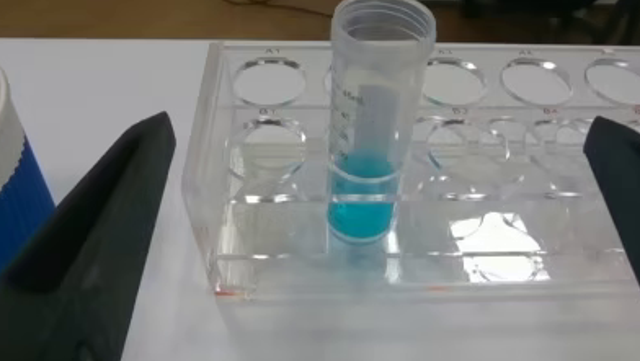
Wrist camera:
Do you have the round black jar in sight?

no

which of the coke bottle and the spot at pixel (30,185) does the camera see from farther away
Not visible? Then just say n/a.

n/a

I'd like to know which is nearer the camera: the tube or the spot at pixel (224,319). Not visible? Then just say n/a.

tube

